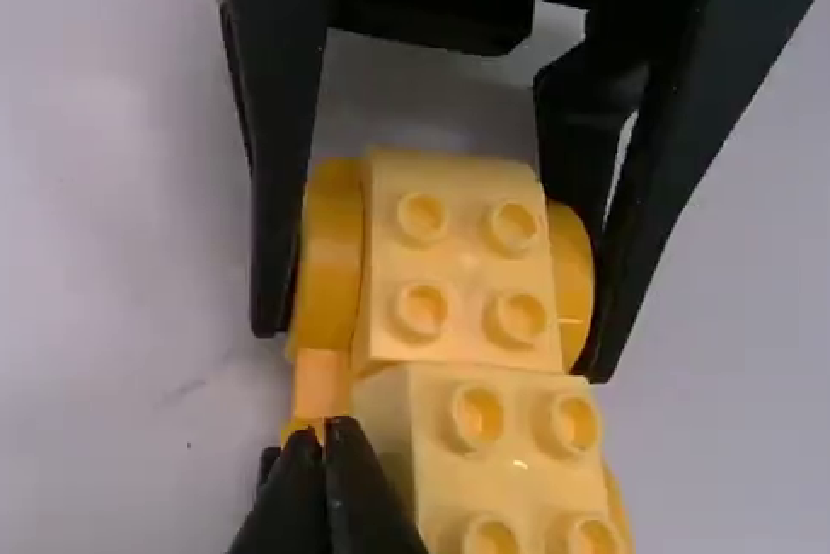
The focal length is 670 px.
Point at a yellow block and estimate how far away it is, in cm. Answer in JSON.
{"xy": [457, 278], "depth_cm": 11.0}
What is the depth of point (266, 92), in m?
0.105
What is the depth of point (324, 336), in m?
0.118
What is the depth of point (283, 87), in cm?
10.5
